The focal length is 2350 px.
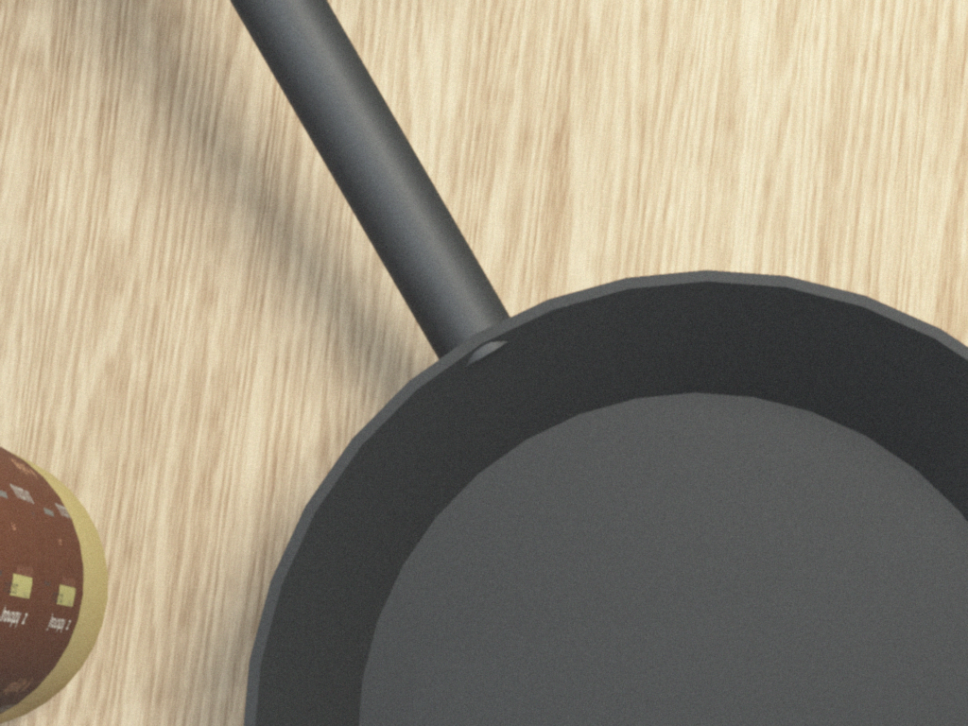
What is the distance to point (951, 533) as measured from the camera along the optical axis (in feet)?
2.099

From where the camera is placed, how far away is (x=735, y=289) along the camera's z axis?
0.609 m

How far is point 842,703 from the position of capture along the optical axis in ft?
2.078

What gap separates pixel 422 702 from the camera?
0.633 meters

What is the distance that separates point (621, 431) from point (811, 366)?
0.181 ft

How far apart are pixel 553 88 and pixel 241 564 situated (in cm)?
15.9

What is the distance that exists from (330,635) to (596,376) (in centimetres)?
9.9

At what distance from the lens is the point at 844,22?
66.3 cm

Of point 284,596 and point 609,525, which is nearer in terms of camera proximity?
point 284,596

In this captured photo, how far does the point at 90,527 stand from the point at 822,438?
20.1 cm

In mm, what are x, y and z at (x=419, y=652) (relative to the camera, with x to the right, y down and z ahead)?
(-18, 78, 635)

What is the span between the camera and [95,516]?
644mm

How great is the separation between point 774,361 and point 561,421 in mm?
60

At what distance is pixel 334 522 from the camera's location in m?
0.607

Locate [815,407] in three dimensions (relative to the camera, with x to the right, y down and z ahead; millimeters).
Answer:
(91, 12, 642)

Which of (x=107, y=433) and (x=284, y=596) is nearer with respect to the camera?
(x=284, y=596)

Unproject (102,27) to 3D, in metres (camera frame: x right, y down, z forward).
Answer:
(-0.108, -0.095, 0.663)

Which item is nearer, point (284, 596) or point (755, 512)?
point (284, 596)

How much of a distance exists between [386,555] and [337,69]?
0.131 m

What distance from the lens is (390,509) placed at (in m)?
0.623

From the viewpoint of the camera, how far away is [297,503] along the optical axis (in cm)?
64.5
